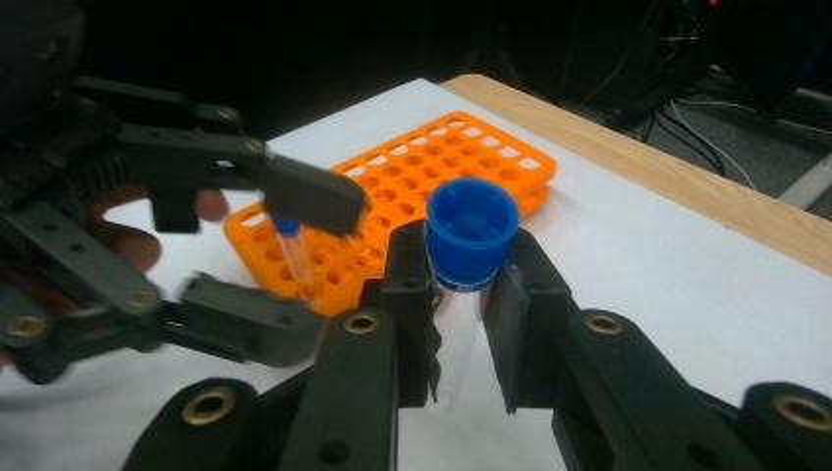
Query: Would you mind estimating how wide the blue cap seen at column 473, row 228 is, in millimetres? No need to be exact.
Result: 16 millimeters
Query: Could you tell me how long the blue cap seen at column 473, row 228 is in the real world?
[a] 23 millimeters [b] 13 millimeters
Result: [a]
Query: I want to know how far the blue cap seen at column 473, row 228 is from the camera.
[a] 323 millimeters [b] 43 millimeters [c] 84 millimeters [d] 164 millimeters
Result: [c]
